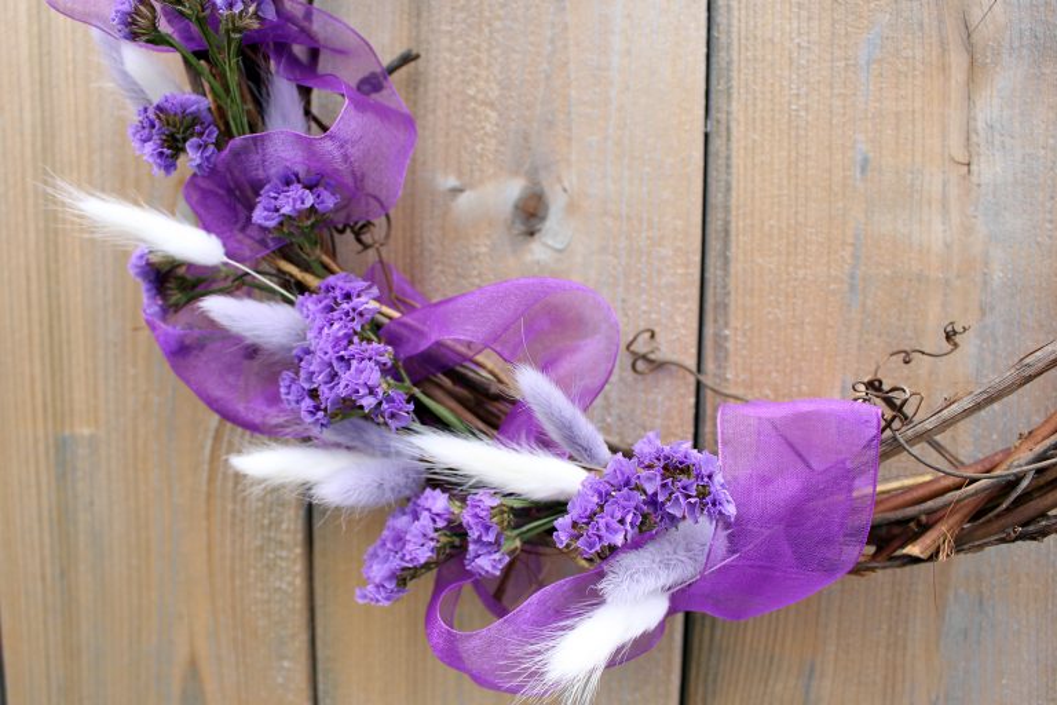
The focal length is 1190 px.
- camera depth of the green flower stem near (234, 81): 30 centimeters.
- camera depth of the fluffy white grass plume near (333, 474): 30 centimeters.
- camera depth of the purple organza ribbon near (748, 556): 28 centimeters.
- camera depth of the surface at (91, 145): 35 centimeters.
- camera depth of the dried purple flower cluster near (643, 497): 27 centimeters.
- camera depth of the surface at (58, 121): 35 centimeters.
